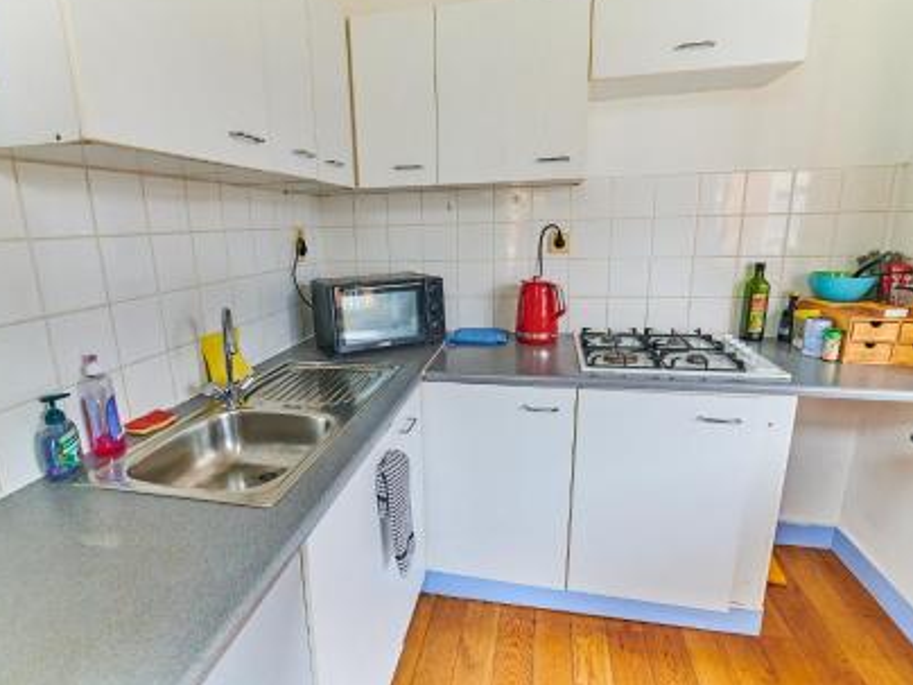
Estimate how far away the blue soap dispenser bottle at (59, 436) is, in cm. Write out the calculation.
Edges: (50, 393), (63, 480)
True size ≈ 17.2 cm
Size in pixels = √((63 − 50)² + (480 − 393)²) = 88 px
Focal length ≈ 500 px
Distance from the camera = focal length × true size ÷ size in pixels = 500 × 17.2 ÷ 88 = 97.7 cm
